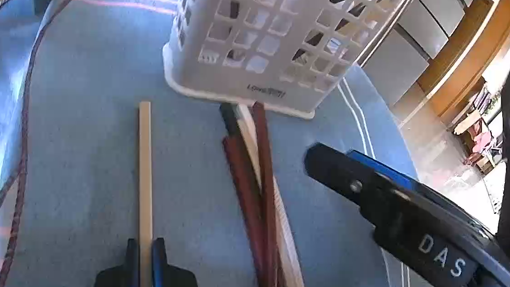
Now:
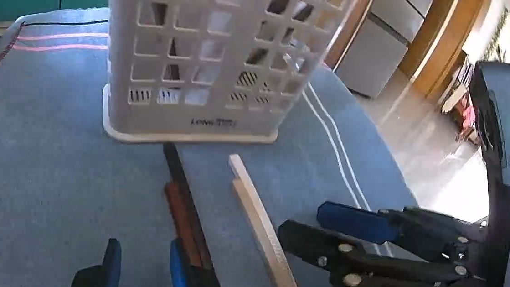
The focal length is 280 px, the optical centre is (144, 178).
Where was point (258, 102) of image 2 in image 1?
[306, 79]
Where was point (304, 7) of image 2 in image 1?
[358, 4]
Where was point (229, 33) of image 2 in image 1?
[296, 13]
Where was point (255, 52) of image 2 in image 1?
[313, 34]
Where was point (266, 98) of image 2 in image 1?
[314, 76]
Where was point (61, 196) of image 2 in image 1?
[129, 134]
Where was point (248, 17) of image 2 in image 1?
[313, 3]
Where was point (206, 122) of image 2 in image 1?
[260, 89]
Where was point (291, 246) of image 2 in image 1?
moved
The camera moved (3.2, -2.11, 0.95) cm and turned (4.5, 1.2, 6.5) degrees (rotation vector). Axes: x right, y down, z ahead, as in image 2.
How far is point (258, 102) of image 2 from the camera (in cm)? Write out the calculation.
Same point in image 1: (306, 79)
Lens distortion: too large to triangulate
Depth ≈ 16.8 cm
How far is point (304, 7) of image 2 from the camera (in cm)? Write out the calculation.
Same point in image 1: (358, 4)
Lens distortion: too large to triangulate
Depth ≈ 10.9 cm
